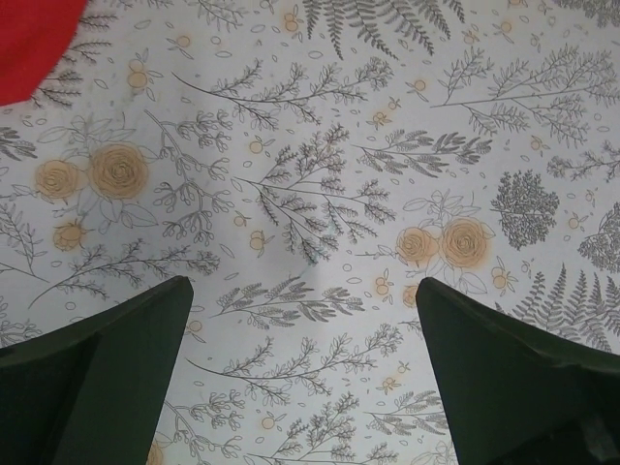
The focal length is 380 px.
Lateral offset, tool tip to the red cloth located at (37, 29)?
From here, 16.7 cm to the left.
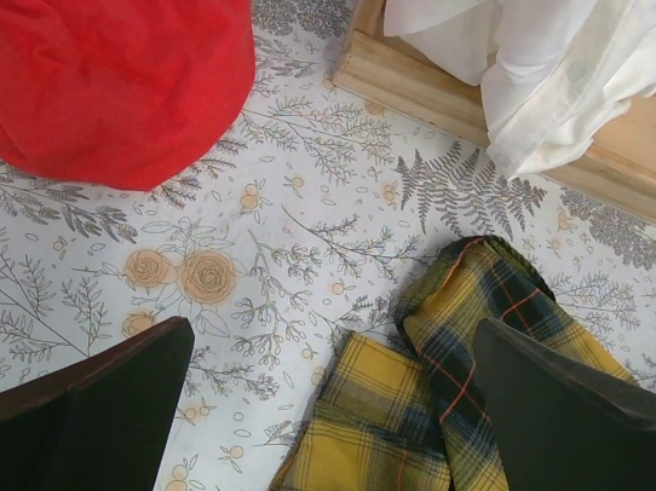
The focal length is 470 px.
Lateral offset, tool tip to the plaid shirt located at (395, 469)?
From here, 3.8 cm to the right.
